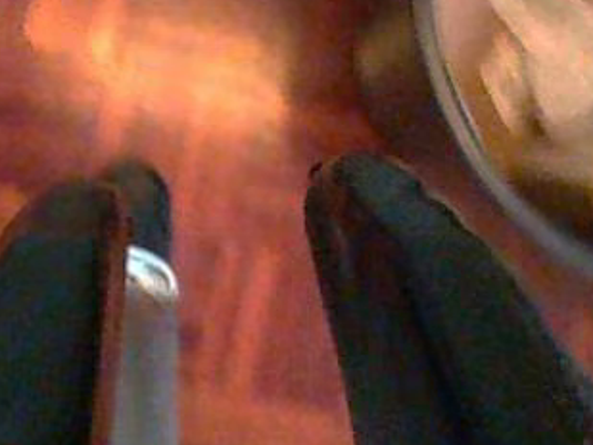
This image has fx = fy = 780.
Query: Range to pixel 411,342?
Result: about 6.9 centimetres
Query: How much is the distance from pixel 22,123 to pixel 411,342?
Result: about 62.1 centimetres
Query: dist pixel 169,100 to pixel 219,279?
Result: about 15.8 centimetres
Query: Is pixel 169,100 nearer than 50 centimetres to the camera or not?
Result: no
